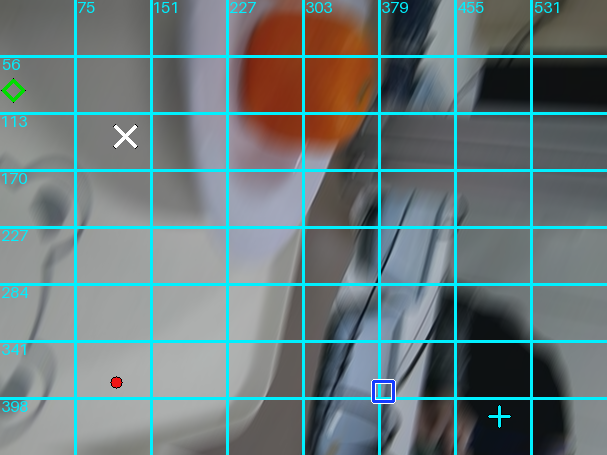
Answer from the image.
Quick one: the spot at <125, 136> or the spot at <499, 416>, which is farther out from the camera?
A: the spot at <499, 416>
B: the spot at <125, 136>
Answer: A
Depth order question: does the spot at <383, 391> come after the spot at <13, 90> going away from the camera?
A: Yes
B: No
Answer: A
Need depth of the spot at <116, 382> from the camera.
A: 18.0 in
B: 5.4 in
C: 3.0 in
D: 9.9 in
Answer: D
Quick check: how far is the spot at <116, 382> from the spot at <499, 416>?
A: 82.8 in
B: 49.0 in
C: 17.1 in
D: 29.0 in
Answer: B
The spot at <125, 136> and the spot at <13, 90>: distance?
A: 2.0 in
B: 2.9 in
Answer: A
